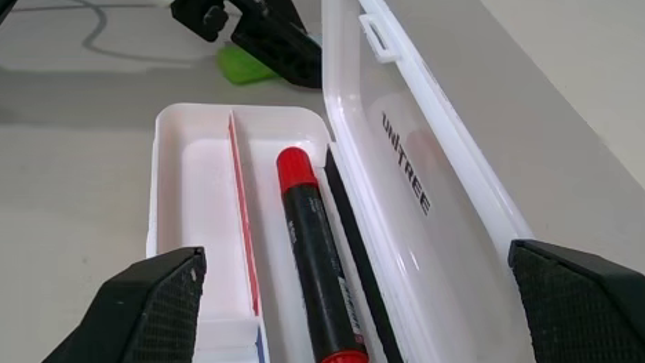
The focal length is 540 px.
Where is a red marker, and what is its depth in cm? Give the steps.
Pixel: (319, 268)
Opposite edges: (299, 271), (341, 263)
Size in pixels = sqrt((341 - 299)^2 + (271 - 263)^2) = 43 px
Actual size: about 1.7 cm
Distance = focal length * actual size / size in pixels = 540 * 1.7 / 43 = 21.3 cm
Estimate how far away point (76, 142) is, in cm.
28.2
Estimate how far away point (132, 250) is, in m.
0.233
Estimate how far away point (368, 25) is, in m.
0.188
